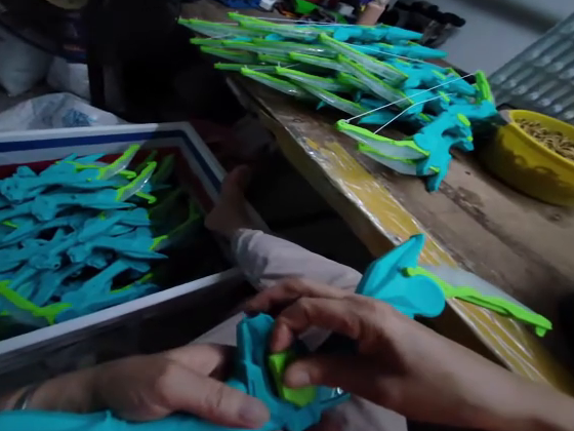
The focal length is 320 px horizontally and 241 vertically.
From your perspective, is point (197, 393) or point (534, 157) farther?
point (534, 157)

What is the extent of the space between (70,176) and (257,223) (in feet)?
1.660

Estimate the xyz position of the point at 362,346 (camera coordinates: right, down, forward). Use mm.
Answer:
(41, 99, 211)

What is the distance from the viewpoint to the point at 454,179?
2.356ft

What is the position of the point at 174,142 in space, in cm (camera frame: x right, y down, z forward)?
(-35.3, -30.2, 92.3)

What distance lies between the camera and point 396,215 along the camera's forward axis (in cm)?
55.2

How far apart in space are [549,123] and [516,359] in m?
0.760

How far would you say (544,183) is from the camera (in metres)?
0.730

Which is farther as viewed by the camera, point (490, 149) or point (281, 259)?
point (490, 149)

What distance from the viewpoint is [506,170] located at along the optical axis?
0.761m

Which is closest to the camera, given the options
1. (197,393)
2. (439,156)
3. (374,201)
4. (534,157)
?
(197,393)

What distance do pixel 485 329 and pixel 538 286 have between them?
175mm

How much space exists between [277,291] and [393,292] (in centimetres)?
10.7

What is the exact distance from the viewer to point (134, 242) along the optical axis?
79.9 centimetres

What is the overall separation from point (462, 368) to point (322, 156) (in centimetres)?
44.4

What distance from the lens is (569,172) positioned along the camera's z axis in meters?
0.705

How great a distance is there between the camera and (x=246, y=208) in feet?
2.536

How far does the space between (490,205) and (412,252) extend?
0.447 m

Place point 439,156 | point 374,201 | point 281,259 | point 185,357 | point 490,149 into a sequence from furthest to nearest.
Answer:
point 490,149
point 439,156
point 374,201
point 281,259
point 185,357

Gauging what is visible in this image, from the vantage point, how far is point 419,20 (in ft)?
7.168

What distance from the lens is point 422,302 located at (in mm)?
313

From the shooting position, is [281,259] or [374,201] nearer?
[281,259]

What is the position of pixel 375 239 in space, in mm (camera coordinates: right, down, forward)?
(130, 44, 528)
